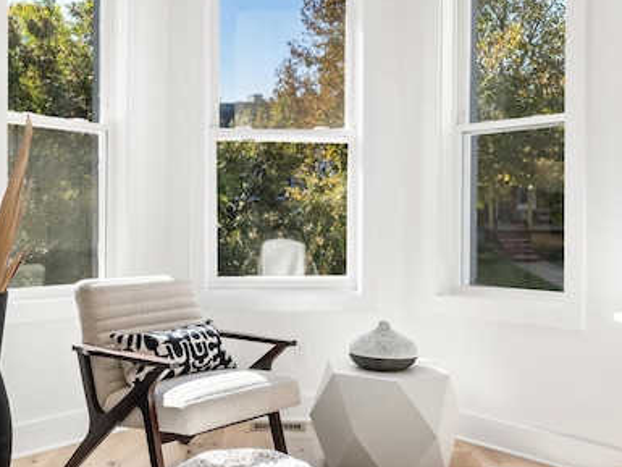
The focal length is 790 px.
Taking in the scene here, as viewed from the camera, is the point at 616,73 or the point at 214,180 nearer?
the point at 616,73

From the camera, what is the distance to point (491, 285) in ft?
13.5

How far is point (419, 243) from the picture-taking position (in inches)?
167

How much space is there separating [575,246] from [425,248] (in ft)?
2.80

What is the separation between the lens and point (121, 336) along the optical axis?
3.28m

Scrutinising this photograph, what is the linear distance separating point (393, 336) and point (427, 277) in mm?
864

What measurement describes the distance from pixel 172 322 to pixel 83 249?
29.3 inches

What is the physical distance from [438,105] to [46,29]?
2.04 metres

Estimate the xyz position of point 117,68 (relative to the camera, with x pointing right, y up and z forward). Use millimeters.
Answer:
(-1022, 869, 4085)

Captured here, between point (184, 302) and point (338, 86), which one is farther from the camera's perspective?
point (338, 86)

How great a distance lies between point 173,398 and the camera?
2993 millimetres

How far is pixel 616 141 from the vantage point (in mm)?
3451

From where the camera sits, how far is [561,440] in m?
3.63

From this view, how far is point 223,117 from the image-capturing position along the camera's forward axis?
437 cm

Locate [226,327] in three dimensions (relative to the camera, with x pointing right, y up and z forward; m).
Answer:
(-0.46, -0.51, 4.33)

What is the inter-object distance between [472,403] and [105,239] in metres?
2.07

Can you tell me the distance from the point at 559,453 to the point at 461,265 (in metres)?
1.06

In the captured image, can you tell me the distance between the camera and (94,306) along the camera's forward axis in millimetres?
3361

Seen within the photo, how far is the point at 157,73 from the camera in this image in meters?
4.20

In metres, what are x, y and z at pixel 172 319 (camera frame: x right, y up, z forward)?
(-0.64, -0.39, 3.61)
